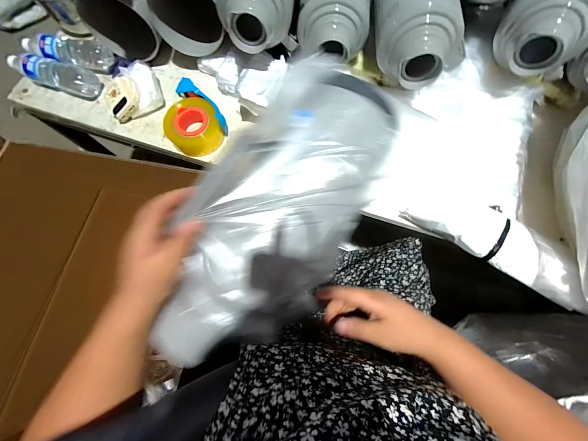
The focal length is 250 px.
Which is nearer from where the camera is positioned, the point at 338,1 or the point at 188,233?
the point at 188,233

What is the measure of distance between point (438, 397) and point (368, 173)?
257 mm

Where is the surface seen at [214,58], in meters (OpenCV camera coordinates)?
(-0.202, -0.409, 0.638)

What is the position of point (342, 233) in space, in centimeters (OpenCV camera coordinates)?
(6.7, 1.9, 35.2)

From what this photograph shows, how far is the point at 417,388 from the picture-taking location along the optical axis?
0.246 meters

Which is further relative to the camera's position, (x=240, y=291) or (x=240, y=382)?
(x=240, y=291)

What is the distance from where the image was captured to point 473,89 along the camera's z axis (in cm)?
55.5

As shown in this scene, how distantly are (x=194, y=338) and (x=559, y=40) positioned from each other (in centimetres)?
77.2

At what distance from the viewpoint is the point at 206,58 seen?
0.640m

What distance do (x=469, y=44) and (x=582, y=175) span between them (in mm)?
372

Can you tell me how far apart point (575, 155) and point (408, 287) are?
0.368 meters

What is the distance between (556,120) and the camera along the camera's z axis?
2.044 feet

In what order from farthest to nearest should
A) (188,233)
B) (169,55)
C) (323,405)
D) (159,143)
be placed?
1. (169,55)
2. (159,143)
3. (188,233)
4. (323,405)

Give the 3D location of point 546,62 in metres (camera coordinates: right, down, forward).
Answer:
(0.474, -0.295, 0.472)

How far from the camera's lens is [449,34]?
18.45 inches

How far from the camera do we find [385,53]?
1.668 feet

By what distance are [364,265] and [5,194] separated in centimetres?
80.6

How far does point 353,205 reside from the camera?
34.8cm

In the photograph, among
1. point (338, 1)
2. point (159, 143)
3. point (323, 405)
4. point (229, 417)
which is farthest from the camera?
point (159, 143)

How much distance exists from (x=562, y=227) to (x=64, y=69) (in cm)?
113.5

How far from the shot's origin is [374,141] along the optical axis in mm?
315

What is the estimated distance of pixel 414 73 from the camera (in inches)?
23.56

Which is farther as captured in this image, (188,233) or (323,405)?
(188,233)
